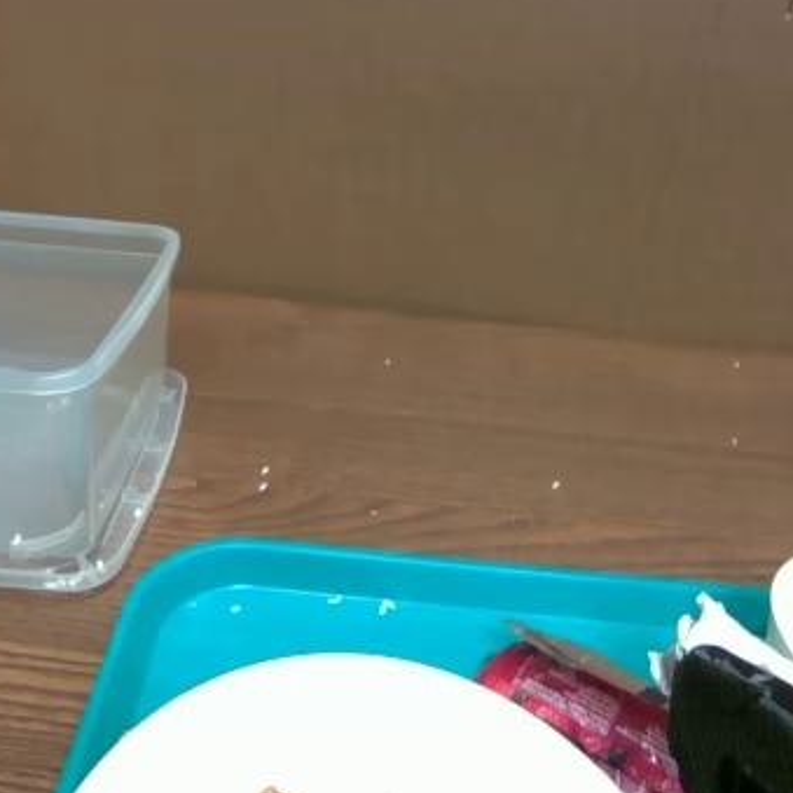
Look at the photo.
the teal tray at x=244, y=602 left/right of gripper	Left.
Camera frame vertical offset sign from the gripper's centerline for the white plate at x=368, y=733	Down.
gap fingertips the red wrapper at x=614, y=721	22.1 cm.
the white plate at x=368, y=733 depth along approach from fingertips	11.4 cm.
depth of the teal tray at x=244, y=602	32.9 cm.
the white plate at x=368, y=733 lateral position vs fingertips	Right 2.0 cm.
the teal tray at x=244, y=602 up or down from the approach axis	Down.
